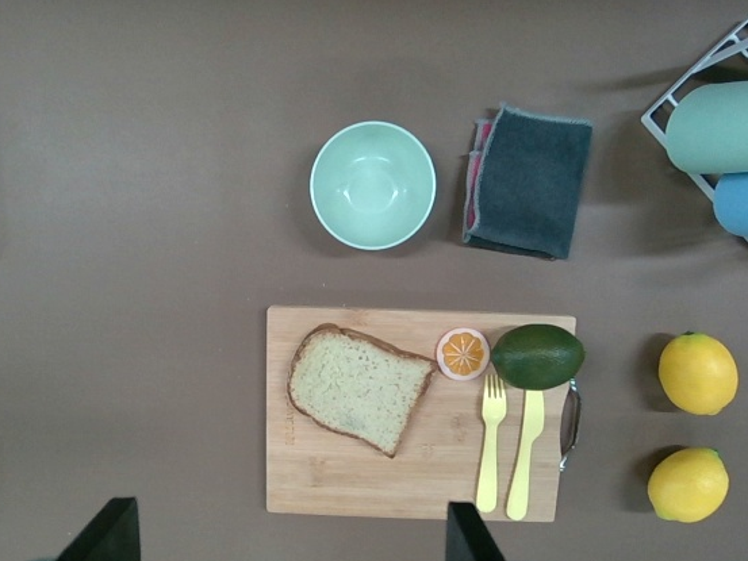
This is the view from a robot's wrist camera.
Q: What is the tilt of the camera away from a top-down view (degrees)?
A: 5
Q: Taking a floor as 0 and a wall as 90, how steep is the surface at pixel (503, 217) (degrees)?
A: 26
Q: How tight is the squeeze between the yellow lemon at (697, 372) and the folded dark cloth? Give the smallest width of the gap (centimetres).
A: 14.1
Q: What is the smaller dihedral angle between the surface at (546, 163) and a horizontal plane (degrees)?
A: 3
